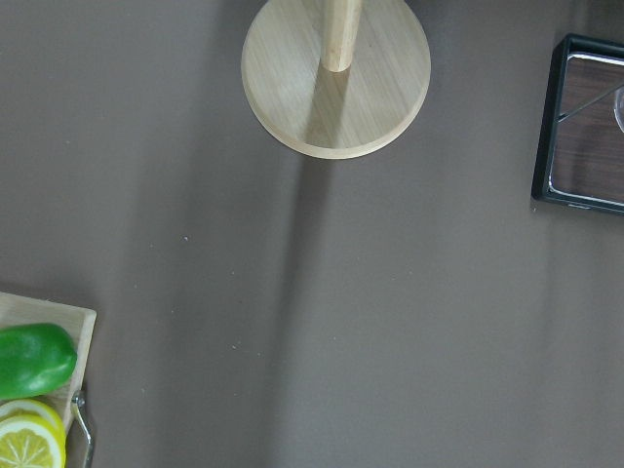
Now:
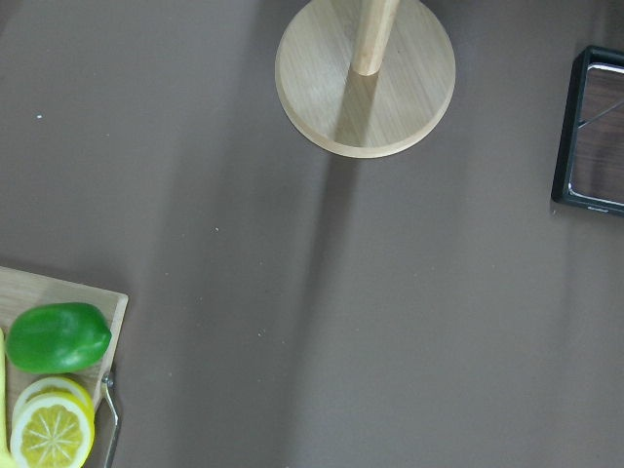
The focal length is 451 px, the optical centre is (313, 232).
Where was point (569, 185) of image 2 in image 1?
[550, 182]
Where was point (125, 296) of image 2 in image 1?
[92, 312]
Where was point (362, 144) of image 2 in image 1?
[334, 145]
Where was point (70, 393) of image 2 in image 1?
[39, 416]
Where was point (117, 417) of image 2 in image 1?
[90, 437]
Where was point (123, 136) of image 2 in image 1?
[83, 144]
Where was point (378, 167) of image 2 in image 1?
[352, 168]
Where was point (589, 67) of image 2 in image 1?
[569, 57]
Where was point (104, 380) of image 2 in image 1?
[75, 400]
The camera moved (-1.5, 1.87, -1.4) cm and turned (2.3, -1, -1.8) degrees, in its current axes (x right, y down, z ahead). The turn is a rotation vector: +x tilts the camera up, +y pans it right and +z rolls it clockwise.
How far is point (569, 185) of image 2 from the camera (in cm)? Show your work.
Match in image 1: (550, 182)
Lens distortion: small
Corrected for the turn = (550, 182) rotated by (-2.3, 1, 1.8) degrees = (561, 207)
Parallax in y = 207 − 185 = 22 px
Pixels from centre = 207 − 232 = -25 px
Depth = (focal length × move down − pixels from centre × move ahead) ÷ parallax = (451 × 1.87 − (-25) × (-1.4)) ÷ 22 = (843.37 − 35) ÷ 22 = 808.37 ÷ 22 = 36.7 cm
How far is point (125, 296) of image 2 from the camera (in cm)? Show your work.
Match in image 1: (92, 312)
Lens distortion: small
Corrected for the turn = (92, 312) rotated by (-2.3, 1, 1.8) degrees = (97, 323)
Parallax in x = 97 − 125 = -28 px
Pixels from centre = 97 − 313 = -216 px
Depth = (focal length × move right − pixels from centre × move ahead) ÷ parallax = (451 × (-1.5) − (-216) × (-1.4)) ÷ (-28) = (-676.5 − 302.4) ÷ (-28) = -978.9 ÷ (-28) = 35.0 cm
